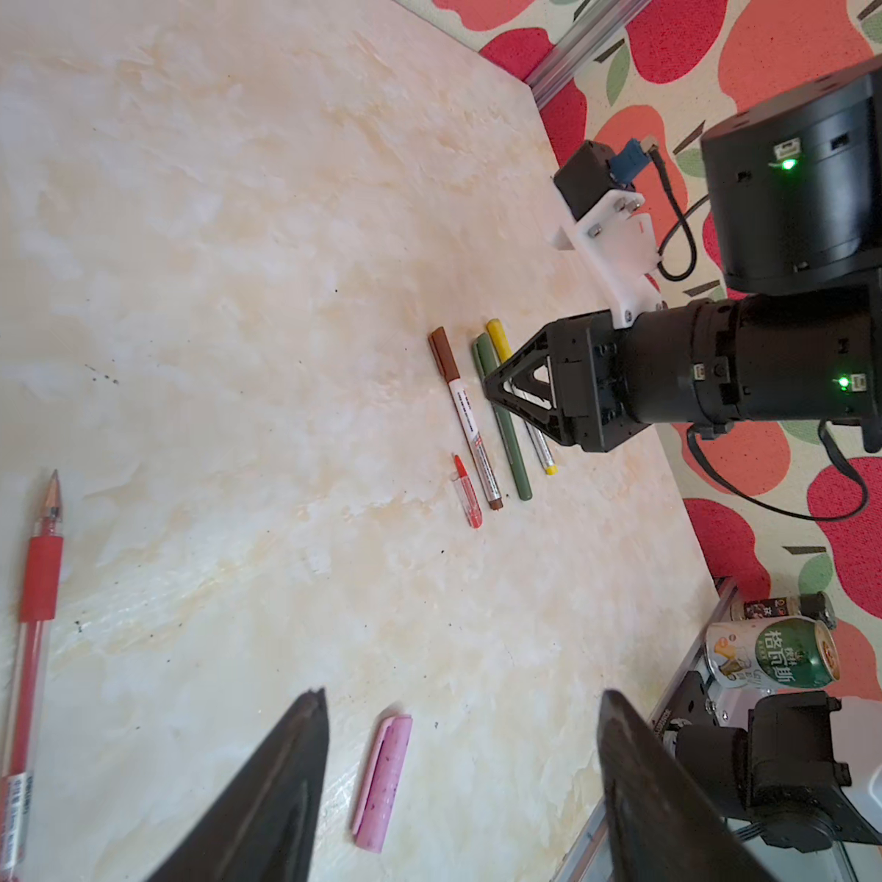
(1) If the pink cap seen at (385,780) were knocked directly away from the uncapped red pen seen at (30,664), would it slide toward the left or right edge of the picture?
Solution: Right
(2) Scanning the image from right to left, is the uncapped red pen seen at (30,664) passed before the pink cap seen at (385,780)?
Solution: No
